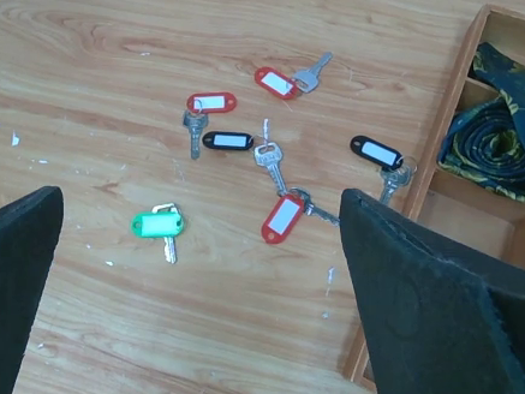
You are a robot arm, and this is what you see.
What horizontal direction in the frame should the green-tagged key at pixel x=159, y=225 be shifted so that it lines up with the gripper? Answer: Right.
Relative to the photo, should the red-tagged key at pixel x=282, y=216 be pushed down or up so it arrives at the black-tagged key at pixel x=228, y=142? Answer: Up.
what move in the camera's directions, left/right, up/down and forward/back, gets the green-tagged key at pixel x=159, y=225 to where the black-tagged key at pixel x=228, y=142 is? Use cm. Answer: Right by 6.2 cm, up by 7.3 cm and forward by 2.4 cm.
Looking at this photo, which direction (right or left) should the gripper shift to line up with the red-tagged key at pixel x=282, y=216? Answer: Right.
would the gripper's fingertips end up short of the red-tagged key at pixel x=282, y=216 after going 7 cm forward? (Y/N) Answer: Y.
